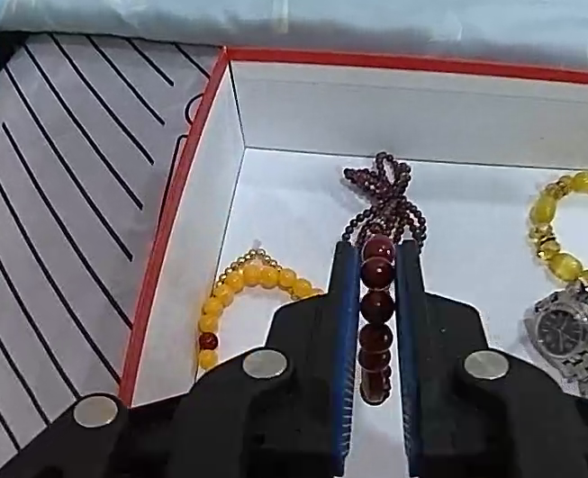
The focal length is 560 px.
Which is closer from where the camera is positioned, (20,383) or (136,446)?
(136,446)

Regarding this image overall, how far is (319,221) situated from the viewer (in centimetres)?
24.6

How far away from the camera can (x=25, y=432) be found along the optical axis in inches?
7.99

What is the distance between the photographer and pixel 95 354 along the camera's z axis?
0.722 ft

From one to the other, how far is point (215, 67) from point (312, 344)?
0.151 metres

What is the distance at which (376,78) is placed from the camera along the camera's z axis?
8.55 inches

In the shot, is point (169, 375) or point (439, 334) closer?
point (439, 334)

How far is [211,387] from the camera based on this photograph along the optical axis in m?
0.082

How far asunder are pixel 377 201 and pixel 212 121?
0.264 feet

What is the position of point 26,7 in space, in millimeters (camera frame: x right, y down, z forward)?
(-169, -129, 290)

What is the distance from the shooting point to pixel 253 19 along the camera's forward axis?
0.882 feet

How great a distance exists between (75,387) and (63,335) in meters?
0.024

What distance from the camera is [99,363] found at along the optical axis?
218 millimetres

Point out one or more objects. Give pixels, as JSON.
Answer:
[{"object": "dark red bead bracelet", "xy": [377, 321]}]

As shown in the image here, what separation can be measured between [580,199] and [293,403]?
0.212 meters

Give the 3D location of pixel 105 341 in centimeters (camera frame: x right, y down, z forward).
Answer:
(-7.9, 4.6, 22.3)

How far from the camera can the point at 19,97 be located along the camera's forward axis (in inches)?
11.52

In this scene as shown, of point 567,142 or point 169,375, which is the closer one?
point 169,375
